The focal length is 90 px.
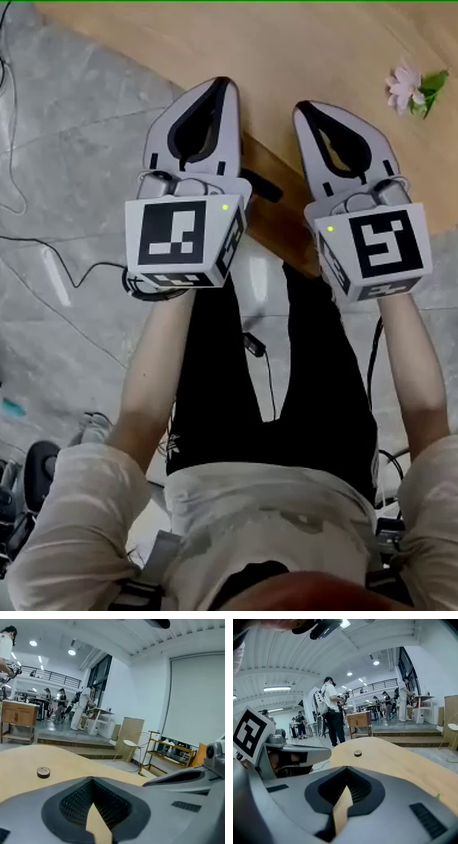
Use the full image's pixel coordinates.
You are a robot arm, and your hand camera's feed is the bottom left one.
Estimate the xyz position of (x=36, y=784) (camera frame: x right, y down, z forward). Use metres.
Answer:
(-0.257, 0.190, 0.212)

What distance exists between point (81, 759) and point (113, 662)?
159.86 inches

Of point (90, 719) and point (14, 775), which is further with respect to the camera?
point (90, 719)

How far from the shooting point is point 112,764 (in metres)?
1.630

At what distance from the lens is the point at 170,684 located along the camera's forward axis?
1.767 m

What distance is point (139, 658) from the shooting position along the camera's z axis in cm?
214.8

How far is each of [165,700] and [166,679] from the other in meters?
0.438

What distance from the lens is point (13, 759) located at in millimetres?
252

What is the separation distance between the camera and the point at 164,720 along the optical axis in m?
1.804

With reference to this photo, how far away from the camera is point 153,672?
1.873 m

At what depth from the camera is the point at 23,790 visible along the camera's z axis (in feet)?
0.519

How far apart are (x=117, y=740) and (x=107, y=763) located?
910 mm

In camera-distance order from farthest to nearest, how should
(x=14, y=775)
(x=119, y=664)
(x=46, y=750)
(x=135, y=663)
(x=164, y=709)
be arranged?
(x=119, y=664) > (x=135, y=663) > (x=164, y=709) > (x=46, y=750) > (x=14, y=775)

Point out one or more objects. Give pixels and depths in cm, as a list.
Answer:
- small round brown disc [43, 772]: 26.3 cm
- wooden cabinet [18, 722]: 93.2 cm

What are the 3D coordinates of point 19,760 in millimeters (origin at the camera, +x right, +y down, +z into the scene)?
(-427, 140, 266)

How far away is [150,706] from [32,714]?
2267 millimetres

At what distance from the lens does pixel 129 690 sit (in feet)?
8.093

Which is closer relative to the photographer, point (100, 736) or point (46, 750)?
point (46, 750)
